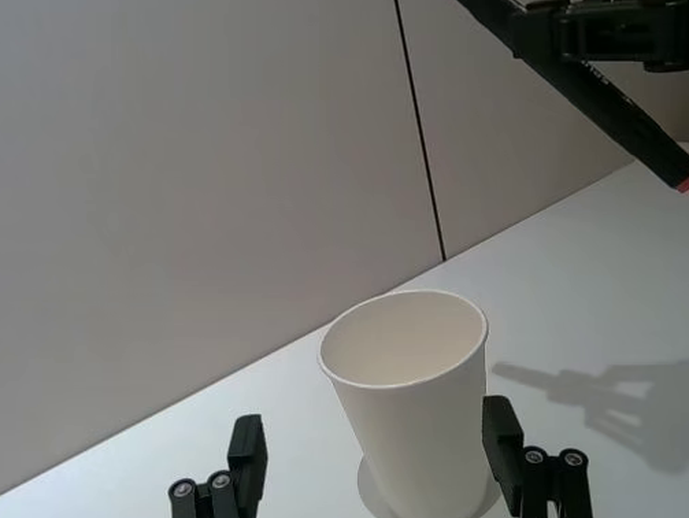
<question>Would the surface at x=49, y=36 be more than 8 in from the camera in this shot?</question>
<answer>Yes.</answer>
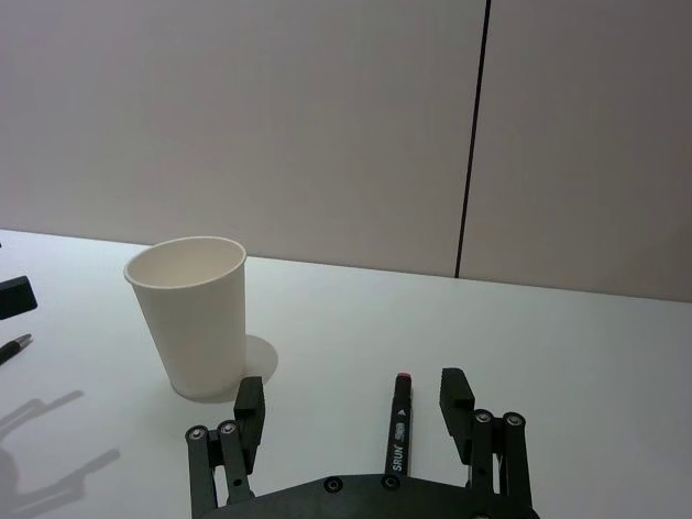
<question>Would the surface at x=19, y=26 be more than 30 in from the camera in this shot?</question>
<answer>No.</answer>
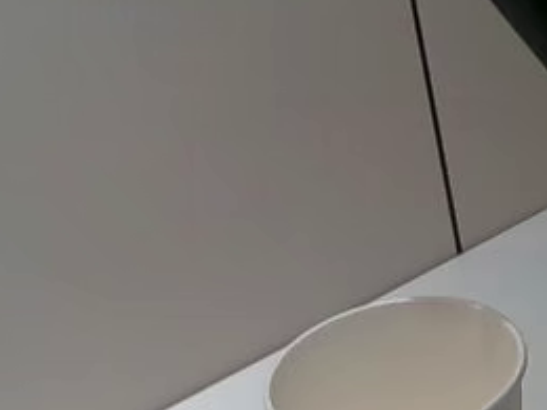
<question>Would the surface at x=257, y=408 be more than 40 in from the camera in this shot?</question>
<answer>No.</answer>
